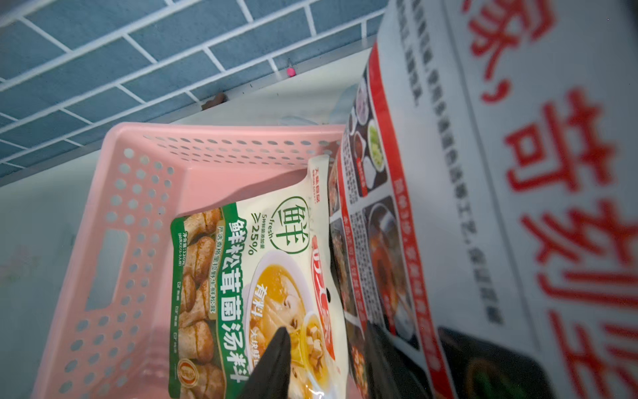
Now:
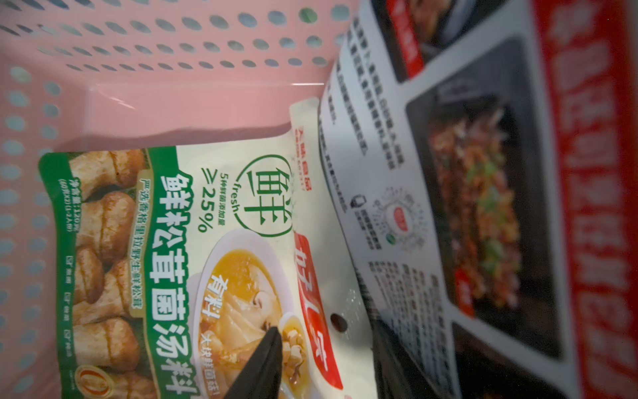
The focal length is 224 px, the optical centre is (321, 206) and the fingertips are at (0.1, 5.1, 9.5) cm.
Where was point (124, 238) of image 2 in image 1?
[207, 265]
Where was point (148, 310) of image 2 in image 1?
[219, 313]
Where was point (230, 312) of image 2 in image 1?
[269, 311]
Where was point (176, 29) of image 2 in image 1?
[247, 144]
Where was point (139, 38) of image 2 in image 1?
[224, 146]
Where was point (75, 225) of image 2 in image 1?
[183, 261]
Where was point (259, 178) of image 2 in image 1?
[285, 213]
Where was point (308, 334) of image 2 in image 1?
[322, 324]
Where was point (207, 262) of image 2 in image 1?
[253, 276]
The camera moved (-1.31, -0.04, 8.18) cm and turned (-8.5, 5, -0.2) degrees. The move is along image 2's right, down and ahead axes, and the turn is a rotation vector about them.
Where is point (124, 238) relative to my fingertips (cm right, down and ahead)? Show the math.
Same point in image 1: (207, 265)
Lens distortion: small
Without the rotation = (207, 265) rotated by (8.5, -5, 0.2) degrees = (185, 232)
Parallax in x = 185 - 124 = 61 px
Pixels from centre = 185 - 321 = -136 px
Depth = (focal length × move right - pixels from centre × move ahead) / parallax = (224 × (-1.31) - (-136) × 8.18) / 61 = (-293.44 - (-1112.48)) / 61 = 819.04 / 61 = 13.4 cm
Right of the camera ≈ -11.9 cm
Down from the camera ≈ 1.8 cm
Offset = (right, down, depth) - fingertips = (-11.9, 1.8, 13.4) - (0.1, 5.1, 9.5) = (-12.0, -3.3, 3.9) cm
Is that point where the fingertips would close? no
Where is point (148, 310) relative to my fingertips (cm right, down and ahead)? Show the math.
Same point in image 1: (219, 313)
Lens distortion: small
Without the rotation = (219, 313) rotated by (8.5, -5, 0.2) degrees = (201, 278)
Parallax in x = 201 - 148 = 53 px
Pixels from centre = 201 - 321 = -120 px
Depth = (focal length × move right - pixels from centre × move ahead) / parallax = (224 × (-1.31) - (-120) × 8.18) / 53 = (-293.44 - (-981.6)) / 53 = 688.16 / 53 = 13.0 cm
Right of the camera ≈ -10.1 cm
Down from the camera ≈ 5.6 cm
Offset = (right, down, depth) - fingertips = (-10.1, 5.6, 13.0) - (0.1, 5.1, 9.5) = (-10.2, 0.5, 3.5) cm
Is that point where the fingertips would close? no
